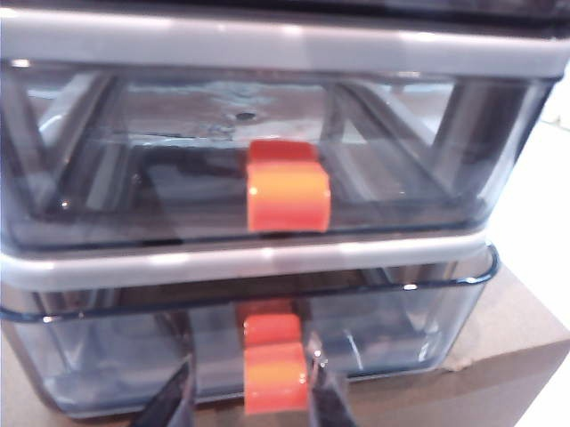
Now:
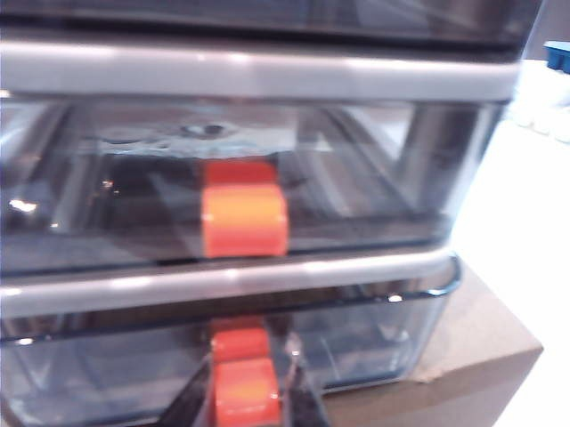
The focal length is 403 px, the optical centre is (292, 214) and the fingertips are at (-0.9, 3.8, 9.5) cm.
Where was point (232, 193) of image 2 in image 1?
[274, 169]
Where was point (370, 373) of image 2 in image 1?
[399, 362]
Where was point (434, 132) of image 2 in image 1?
[475, 111]
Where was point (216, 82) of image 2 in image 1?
[267, 54]
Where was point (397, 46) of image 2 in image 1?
[446, 20]
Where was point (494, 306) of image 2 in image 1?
[525, 298]
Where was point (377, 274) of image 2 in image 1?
[411, 256]
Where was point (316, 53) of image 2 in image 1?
[367, 26]
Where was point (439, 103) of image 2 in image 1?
[486, 78]
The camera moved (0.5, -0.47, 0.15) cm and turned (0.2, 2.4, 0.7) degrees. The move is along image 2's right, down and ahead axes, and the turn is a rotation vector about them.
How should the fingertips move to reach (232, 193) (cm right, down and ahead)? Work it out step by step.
In image 1: (274, 169)
Lens distortion: small
With the camera's turn undone = (274, 169) rotated by (-0.2, -2.4, -0.7) degrees = (257, 171)
Shift in x = 257 - 232 = 25 px
Pixels from centre = 257 - 292 = -35 px
Depth = (focal length × move right - pixels from centre × move ahead) / shift = (403 × 0.5 - (-35) × 0.15) / 25 = (201.5 - (-5.25)) / 25 = 206.75 / 25 = 8.3 cm
Right of the camera = (x - centre x) × depth / focal length = (232 - 292) × 8.3 / 403 = -1.2 cm
Down from the camera = (y - centre y) × depth / focal length = (193 - 214) × 8.3 / 403 = -0.4 cm
From the fingertips = (right, down, depth) - fingertips = (-1.2, -0.4, 8.3) - (-0.9, 3.8, 9.5) = (-0.3, -4.2, -1.2) cm
If I closed now, would that point be between the fingertips? no
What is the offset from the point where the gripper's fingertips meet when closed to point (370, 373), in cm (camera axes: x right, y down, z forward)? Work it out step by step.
In image 1: (399, 362)
Lens distortion: small
With the camera's turn undone = (399, 362) rotated by (-0.2, -2.4, -0.7) degrees = (383, 361)
Shift in x = 383 - 370 = 13 px
Pixels from centre = 383 - 292 = 91 px
Depth = (focal length × move right - pixels from centre × move ahead) / shift = (403 × 0.5 - 91 × 0.15) / 13 = (201.5 - 13.65) / 13 = 187.85 / 13 = 14.4 cm
Right of the camera = (x - centre x) × depth / focal length = (370 - 292) × 14.4 / 403 = 2.8 cm
Down from the camera = (y - centre y) × depth / focal length = (373 - 214) × 14.4 / 403 = 5.7 cm
From the fingertips = (right, down, depth) - fingertips = (2.8, 5.7, 14.4) - (-0.9, 3.8, 9.5) = (3.7, 1.9, 4.9) cm
If I closed now, would that point be between the fingertips? no
